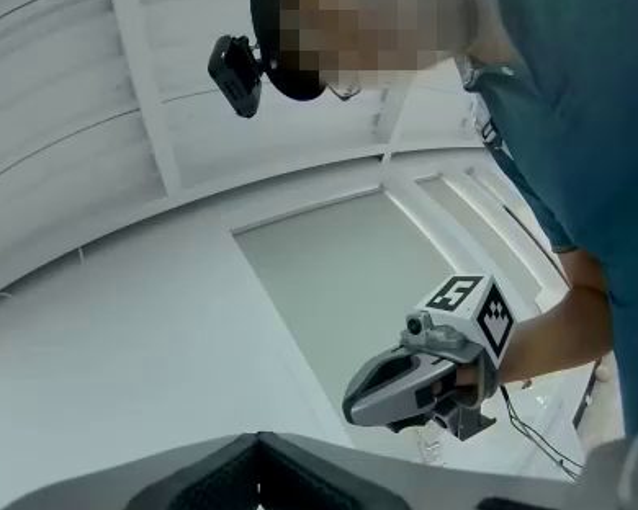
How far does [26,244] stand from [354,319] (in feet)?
6.898

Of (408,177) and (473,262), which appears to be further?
(408,177)

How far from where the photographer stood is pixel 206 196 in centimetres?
159.9

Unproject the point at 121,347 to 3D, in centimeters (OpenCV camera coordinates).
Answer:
(-90.7, 41.2, 85.1)

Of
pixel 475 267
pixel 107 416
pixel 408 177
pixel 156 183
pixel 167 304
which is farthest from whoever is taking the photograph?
pixel 408 177

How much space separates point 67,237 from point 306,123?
1.774m

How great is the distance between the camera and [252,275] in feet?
4.193

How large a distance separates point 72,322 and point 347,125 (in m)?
2.394

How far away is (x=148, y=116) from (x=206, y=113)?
0.394m

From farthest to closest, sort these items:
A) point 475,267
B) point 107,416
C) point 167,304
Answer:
point 475,267
point 167,304
point 107,416

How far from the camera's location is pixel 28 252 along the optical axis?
2.754ft

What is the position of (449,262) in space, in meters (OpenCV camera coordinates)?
(1.054, 0.033, 2.013)

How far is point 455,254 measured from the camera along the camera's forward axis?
79.22 inches

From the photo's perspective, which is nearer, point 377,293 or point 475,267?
point 377,293

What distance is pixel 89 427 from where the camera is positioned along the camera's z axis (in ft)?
1.922

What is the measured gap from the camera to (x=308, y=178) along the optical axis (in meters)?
1.956

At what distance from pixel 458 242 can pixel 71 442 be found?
2.762m

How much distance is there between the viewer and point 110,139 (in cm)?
99.2

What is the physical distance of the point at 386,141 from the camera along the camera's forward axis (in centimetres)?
228.8

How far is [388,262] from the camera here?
1810 millimetres

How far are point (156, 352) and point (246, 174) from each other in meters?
1.233

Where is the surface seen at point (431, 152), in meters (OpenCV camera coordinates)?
(1.362, -1.232, 2.984)

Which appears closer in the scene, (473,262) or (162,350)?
(162,350)
